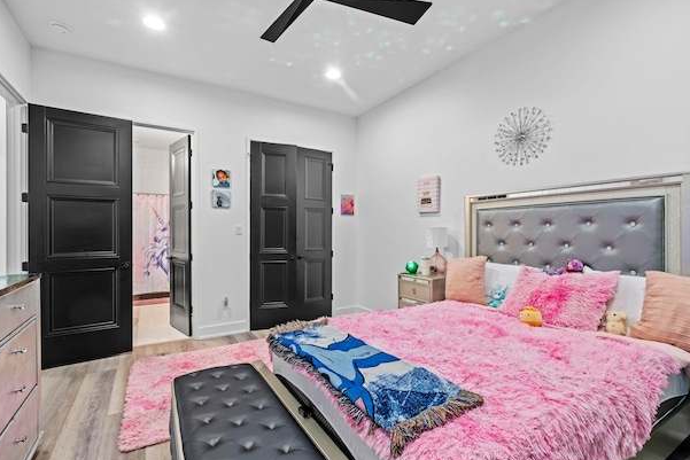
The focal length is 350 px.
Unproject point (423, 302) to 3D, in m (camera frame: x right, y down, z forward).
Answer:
(0.76, 0.71, 3.37)

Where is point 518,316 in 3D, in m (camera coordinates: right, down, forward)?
(1.22, 0.60, 2.42)

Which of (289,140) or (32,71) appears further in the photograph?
(289,140)

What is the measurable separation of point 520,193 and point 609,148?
2.25ft

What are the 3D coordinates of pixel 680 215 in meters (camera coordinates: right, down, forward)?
(1.99, -0.09, 2.03)

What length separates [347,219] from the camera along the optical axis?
512 centimetres

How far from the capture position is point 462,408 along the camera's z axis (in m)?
1.13

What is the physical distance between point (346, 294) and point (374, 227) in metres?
1.08

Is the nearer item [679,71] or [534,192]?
[679,71]

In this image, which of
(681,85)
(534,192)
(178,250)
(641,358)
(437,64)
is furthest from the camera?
(178,250)

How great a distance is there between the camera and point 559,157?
269 centimetres

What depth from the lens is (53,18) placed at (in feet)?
9.21

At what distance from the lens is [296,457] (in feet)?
3.90

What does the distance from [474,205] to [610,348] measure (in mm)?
1824

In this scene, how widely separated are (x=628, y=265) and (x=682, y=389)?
0.77 meters

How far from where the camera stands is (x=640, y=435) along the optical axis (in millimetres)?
1324

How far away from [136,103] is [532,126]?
3835 millimetres

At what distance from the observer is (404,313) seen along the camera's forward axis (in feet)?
8.12

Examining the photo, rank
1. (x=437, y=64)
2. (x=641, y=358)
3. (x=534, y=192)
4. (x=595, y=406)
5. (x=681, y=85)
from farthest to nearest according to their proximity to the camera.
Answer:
(x=437, y=64)
(x=534, y=192)
(x=681, y=85)
(x=641, y=358)
(x=595, y=406)

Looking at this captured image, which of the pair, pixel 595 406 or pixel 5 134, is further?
pixel 5 134

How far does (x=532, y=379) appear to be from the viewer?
1.38 m

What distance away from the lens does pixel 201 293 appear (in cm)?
400

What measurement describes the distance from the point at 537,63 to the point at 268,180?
10.1 feet
